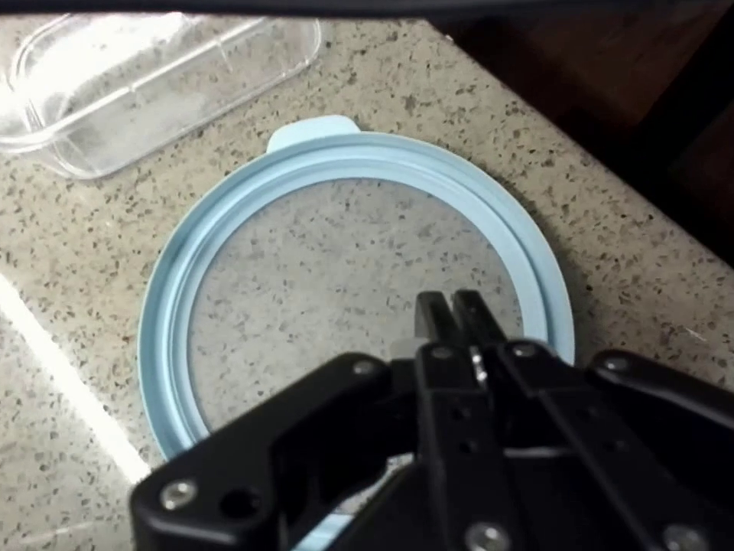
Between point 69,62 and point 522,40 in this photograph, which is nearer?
point 69,62

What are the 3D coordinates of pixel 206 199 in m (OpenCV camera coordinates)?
(-0.076, -0.036, 0.262)

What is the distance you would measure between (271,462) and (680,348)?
0.219m

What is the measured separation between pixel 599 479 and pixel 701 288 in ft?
0.683

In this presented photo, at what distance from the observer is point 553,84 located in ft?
4.170

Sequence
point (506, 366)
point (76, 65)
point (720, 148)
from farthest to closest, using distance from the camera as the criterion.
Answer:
point (720, 148) > point (76, 65) > point (506, 366)

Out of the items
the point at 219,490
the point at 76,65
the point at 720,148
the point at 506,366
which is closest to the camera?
the point at 219,490

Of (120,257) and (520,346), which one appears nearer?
(520,346)

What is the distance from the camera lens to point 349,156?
270mm

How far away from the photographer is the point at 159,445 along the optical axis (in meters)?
0.231

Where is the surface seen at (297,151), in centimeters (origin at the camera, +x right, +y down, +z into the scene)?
(-3.4, -6.0, 27.0)

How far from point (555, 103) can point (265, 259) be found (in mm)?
1160

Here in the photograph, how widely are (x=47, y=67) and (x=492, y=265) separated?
0.856 ft

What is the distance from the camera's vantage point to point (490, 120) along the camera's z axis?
28.4 cm

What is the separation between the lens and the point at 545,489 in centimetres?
8.9

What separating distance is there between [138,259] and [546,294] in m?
0.192

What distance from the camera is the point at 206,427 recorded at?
24.6cm

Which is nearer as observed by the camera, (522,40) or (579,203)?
(579,203)

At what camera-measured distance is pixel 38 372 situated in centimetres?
25.7

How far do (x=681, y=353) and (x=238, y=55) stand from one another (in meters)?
0.262

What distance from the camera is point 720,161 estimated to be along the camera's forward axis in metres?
1.214

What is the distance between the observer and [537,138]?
0.280 metres

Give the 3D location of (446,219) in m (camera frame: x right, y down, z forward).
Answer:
(0.038, -0.027, 0.268)
